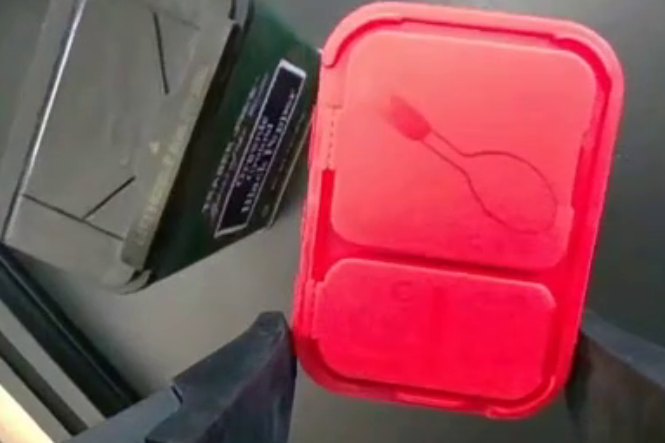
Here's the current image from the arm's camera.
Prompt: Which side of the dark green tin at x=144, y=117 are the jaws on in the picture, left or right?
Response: right

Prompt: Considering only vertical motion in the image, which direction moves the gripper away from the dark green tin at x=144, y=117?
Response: down

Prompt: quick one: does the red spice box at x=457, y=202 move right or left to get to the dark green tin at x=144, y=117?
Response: left

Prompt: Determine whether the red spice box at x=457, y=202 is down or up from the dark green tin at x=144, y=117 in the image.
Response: down

